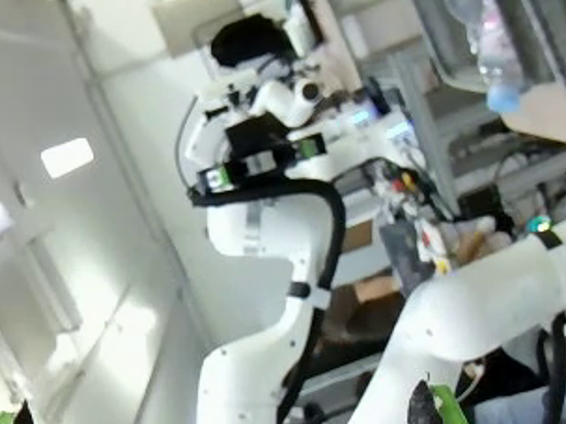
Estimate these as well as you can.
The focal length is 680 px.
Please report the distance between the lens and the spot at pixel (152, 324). 4.89m
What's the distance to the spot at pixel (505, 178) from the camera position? 2.28m
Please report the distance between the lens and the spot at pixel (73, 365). 3.32m
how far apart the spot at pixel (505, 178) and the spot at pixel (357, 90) 0.64m
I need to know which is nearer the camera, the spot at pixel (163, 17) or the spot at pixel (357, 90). the spot at pixel (357, 90)
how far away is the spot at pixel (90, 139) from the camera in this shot 5.47m
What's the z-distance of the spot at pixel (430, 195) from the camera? 2.41m
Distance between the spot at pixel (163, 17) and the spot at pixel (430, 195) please 4.23m
